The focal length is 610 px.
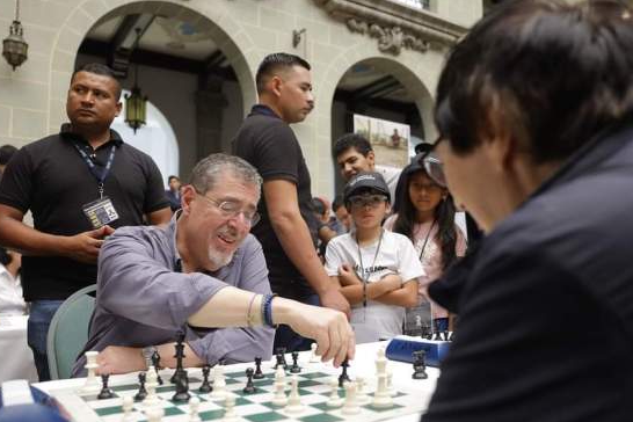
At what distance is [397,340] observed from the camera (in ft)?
6.77

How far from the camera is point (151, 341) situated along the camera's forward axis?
2002 millimetres

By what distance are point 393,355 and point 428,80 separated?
854 centimetres

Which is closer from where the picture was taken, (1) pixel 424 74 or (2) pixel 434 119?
(2) pixel 434 119

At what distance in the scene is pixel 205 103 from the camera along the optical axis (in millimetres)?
13403

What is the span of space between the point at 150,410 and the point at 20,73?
6.05 metres

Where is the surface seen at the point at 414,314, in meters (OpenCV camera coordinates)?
(0.40, 0.42, 2.45)

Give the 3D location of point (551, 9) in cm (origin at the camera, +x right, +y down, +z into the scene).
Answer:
(29, -25, 74)

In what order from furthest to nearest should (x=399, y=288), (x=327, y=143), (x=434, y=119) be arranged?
(x=327, y=143), (x=399, y=288), (x=434, y=119)

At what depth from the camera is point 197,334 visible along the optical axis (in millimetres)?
2030

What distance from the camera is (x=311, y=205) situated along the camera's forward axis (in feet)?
10.2

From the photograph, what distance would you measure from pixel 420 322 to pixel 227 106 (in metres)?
12.1

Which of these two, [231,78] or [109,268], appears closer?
[109,268]

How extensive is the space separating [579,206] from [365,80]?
14.5 meters

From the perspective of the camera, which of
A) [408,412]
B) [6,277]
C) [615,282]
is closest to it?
[615,282]

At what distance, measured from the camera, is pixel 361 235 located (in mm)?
3196

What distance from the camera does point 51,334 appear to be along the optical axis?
88.3 inches

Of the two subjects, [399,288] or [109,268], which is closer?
[109,268]

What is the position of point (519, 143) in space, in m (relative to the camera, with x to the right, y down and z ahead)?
(0.25, -0.08, 0.73)

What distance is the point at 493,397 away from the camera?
0.59 meters

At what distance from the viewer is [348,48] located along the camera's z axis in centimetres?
900

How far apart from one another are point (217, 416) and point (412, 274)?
1884 millimetres

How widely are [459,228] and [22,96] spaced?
16.0ft
